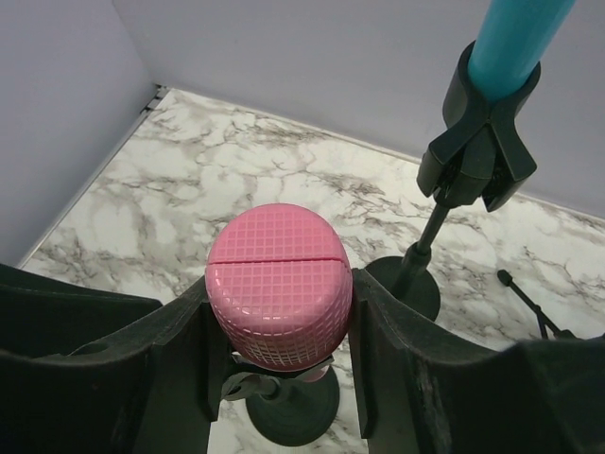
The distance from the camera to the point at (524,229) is 52 centimetres.
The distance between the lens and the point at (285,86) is 58 centimetres.
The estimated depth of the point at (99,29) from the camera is 57 centimetres.
